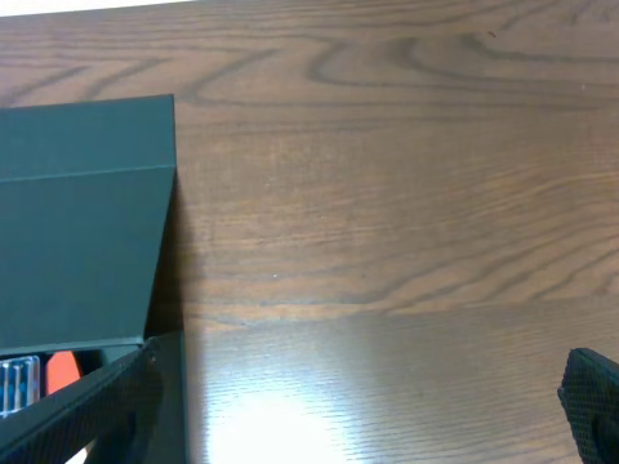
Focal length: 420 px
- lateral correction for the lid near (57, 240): left
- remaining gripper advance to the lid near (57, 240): 27.5 cm
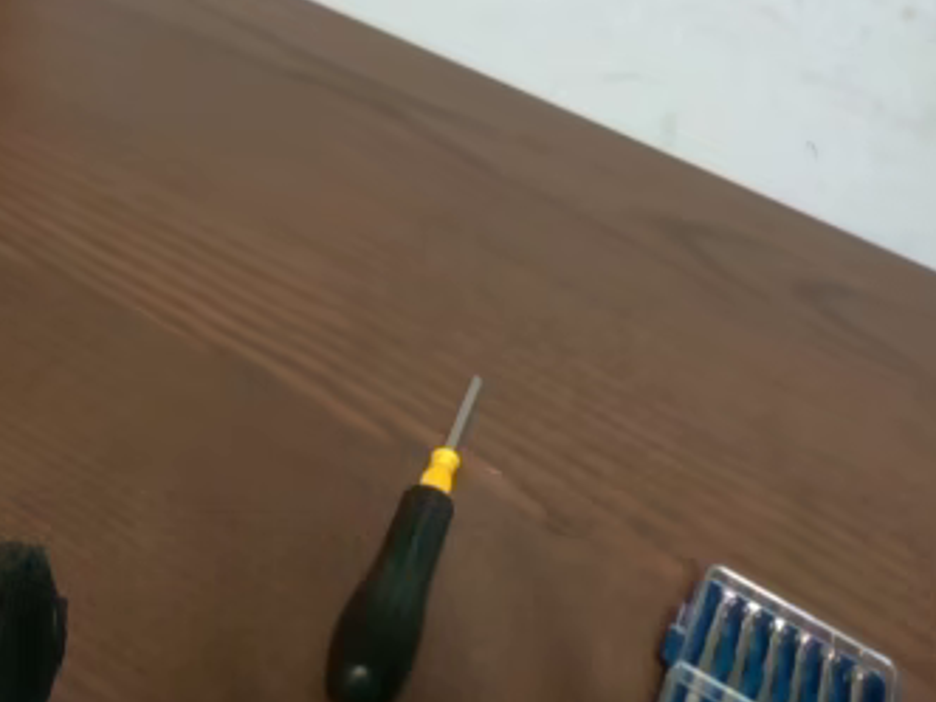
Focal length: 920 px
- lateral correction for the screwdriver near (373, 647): left
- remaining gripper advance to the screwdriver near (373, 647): 10.9 cm
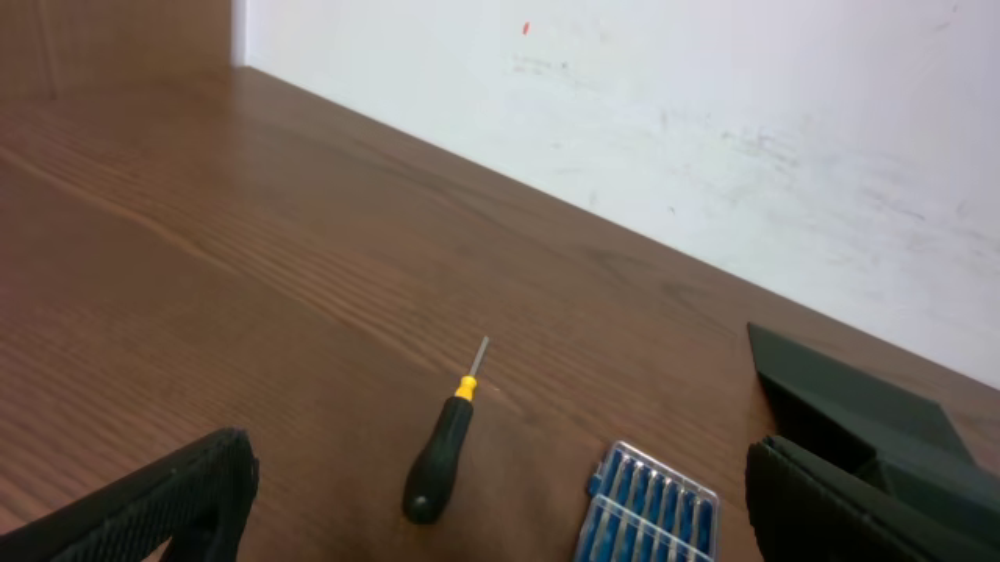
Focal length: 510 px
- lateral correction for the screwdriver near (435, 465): left
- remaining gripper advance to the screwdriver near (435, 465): 12.0 cm
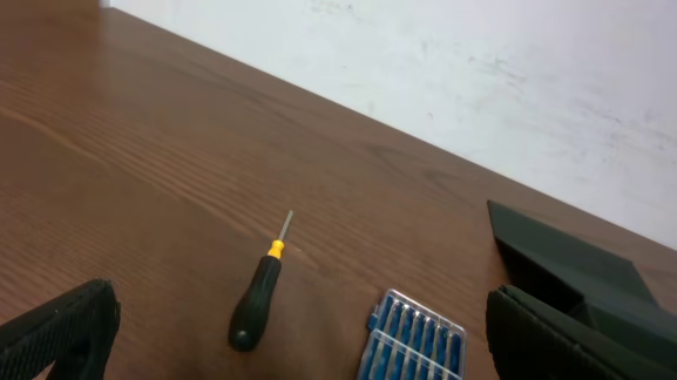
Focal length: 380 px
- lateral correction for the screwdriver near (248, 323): left
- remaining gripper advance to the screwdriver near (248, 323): 10.9 cm
